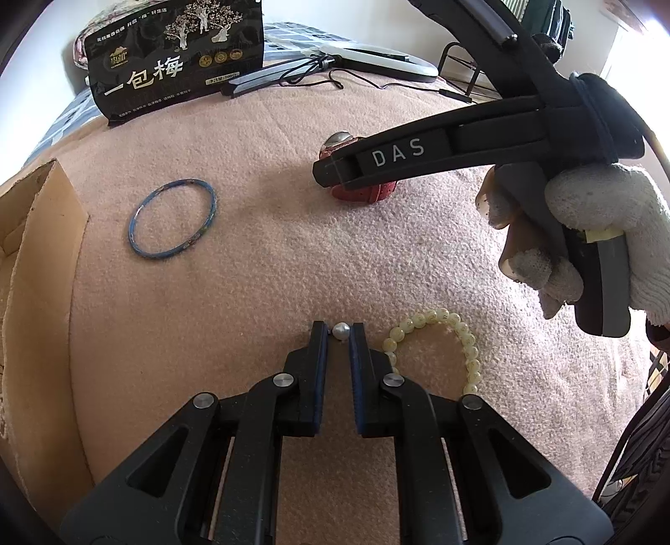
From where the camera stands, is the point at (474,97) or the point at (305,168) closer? the point at (305,168)
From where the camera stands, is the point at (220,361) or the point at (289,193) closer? the point at (220,361)
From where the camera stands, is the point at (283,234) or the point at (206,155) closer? the point at (283,234)
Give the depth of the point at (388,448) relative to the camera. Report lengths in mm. 97 millimeters
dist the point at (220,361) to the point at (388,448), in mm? 89 millimeters
